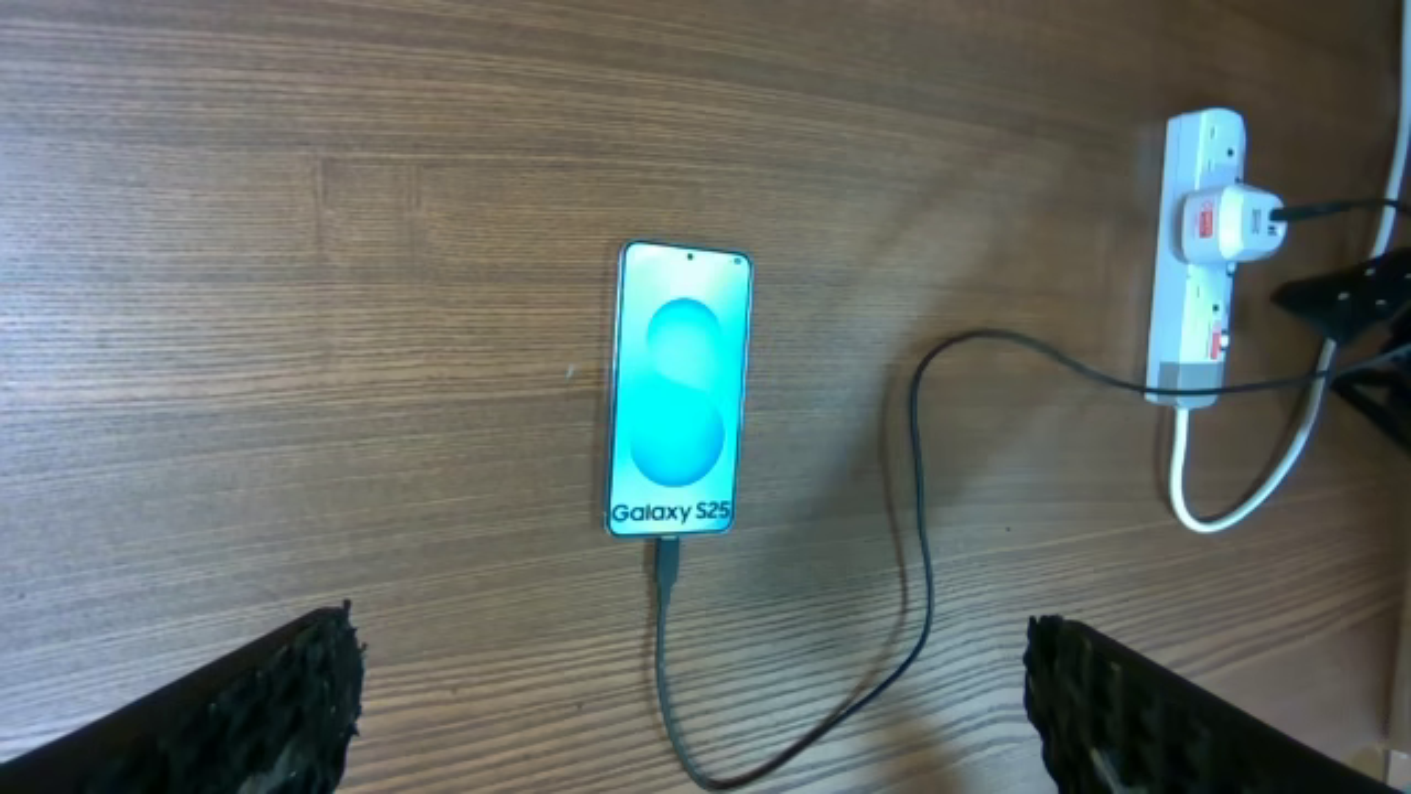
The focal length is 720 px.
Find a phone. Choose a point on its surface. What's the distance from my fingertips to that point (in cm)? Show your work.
Where the fingertips would meet: at (700, 652), depth ≈ 9.5 cm
Phone: at (684, 285), depth ≈ 35.5 cm
Forward = object depth − fingertip depth = 35.5 − 9.5 = 26.0 cm
Right of the fingertips ≈ -1.1 cm
Down from the fingertips ≈ -9.0 cm
Straight-line distance = √(forward² + right² + down²) = √(26.0² + (-1.1)² + (-9.0)²) = 27.5 cm
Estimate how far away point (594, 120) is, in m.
0.337
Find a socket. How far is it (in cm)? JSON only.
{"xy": [1187, 340], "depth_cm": 50.0}
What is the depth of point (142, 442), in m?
0.277
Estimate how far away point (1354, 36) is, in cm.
58.8
